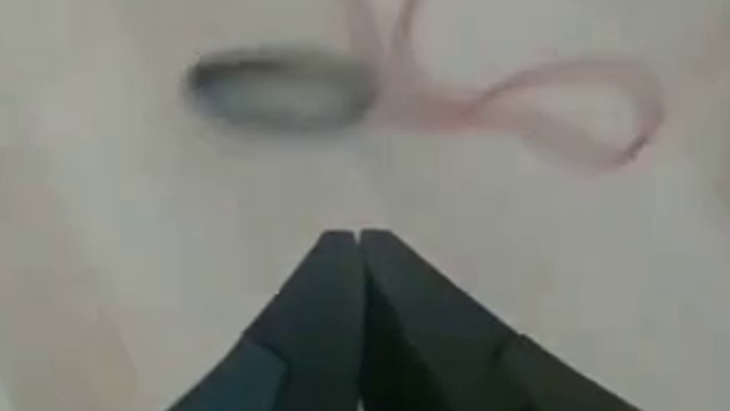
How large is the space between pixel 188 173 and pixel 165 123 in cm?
1.9

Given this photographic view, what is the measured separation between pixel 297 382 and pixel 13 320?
23.2cm

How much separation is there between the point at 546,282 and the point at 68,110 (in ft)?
0.546

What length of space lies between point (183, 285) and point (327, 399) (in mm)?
209

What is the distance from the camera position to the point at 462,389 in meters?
0.067

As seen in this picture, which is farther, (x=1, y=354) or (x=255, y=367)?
(x=1, y=354)

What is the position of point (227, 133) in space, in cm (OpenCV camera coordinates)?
(-4.6, -2.4, 26.5)

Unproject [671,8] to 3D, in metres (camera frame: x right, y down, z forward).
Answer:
(0.095, -0.062, 0.261)

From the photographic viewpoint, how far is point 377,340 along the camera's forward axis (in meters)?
0.086

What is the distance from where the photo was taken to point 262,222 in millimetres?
264

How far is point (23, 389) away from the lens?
266mm

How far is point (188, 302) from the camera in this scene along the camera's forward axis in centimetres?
26.5

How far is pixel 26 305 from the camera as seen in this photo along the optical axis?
0.266 metres

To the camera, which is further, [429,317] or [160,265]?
[160,265]

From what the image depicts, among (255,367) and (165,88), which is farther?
(165,88)

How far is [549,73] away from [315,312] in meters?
0.200

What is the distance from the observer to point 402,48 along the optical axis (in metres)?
0.263

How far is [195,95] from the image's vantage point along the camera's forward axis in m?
0.264

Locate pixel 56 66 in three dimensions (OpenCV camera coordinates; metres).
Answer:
(-0.106, -0.048, 0.266)

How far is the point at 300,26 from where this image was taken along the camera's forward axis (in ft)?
0.866

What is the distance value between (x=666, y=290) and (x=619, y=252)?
1.8cm
